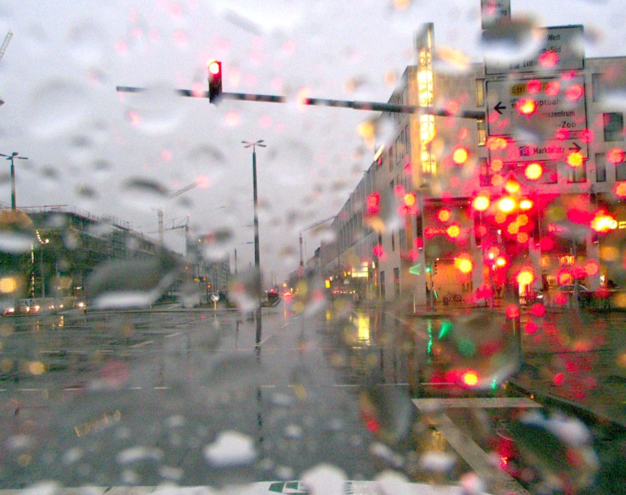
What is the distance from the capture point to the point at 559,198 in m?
47.9

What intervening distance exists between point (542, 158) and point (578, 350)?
13.2 ft

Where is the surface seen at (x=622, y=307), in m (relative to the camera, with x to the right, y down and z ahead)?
(14.25, 2.79, 23.68)

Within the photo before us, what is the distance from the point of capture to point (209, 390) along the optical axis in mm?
7535

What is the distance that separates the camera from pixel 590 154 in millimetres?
10722

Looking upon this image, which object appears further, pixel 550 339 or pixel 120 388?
pixel 550 339

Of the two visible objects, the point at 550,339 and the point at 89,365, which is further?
the point at 550,339

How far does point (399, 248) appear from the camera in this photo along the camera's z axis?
169ft

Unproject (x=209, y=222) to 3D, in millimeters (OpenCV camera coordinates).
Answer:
(-7959, -1844, 39432)

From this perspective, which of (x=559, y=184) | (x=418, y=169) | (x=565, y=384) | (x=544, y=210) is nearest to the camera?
(x=565, y=384)

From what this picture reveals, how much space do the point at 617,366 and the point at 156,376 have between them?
791 cm

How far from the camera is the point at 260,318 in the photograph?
45425 mm

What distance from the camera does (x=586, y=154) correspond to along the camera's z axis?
10.7 meters

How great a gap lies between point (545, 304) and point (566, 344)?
54.7 ft

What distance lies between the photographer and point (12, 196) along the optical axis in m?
46.5

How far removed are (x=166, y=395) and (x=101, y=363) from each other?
4.03 metres

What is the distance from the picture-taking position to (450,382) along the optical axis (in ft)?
26.3

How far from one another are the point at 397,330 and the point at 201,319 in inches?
973

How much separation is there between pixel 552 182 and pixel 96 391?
150 feet

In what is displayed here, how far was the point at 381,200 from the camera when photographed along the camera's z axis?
197 feet

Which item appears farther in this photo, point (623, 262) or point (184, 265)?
point (623, 262)

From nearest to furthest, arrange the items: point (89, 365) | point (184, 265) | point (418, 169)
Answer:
point (89, 365) < point (418, 169) < point (184, 265)

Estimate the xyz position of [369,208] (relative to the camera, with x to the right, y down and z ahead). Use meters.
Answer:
(7.62, -5.08, 69.99)
